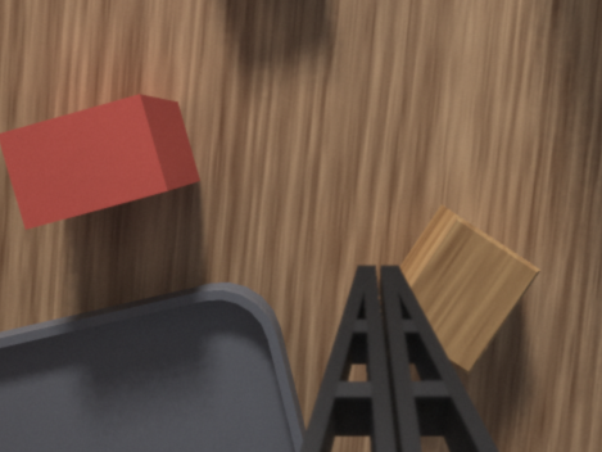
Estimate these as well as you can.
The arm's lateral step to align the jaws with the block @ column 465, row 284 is 3.4cm right.
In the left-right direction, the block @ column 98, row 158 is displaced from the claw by 8.2cm left.
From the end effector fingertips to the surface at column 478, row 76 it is 11.3cm.
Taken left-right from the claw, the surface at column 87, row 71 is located 10.1cm left.
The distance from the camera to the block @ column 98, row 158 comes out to 17.9cm.
